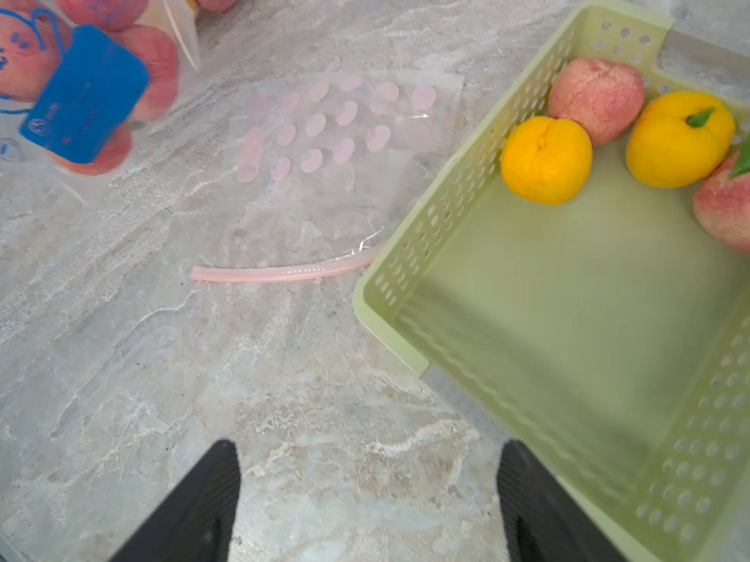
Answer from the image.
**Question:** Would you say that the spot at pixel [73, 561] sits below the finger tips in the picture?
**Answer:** yes

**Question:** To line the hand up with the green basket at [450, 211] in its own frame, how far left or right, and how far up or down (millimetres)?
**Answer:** right: 61, down: 40

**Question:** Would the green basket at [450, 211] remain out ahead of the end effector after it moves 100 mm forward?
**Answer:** yes

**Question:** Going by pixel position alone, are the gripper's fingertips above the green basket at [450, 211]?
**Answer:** no

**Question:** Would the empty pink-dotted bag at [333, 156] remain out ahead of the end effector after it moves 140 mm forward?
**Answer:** yes

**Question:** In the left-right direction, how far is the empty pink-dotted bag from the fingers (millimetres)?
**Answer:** left: 42

